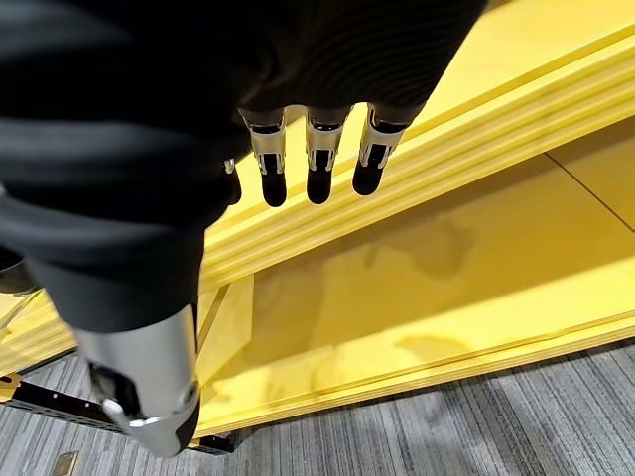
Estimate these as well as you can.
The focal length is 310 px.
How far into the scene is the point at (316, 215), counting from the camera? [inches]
About 7.1 inches.
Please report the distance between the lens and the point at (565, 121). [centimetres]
Looks like 14.3 centimetres.
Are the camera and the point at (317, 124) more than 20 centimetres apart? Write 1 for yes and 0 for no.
0
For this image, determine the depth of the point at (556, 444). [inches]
Around 17.2 inches.
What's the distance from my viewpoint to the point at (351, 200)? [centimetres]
The depth is 17.3 centimetres.
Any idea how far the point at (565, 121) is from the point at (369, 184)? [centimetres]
The distance is about 9.2 centimetres.
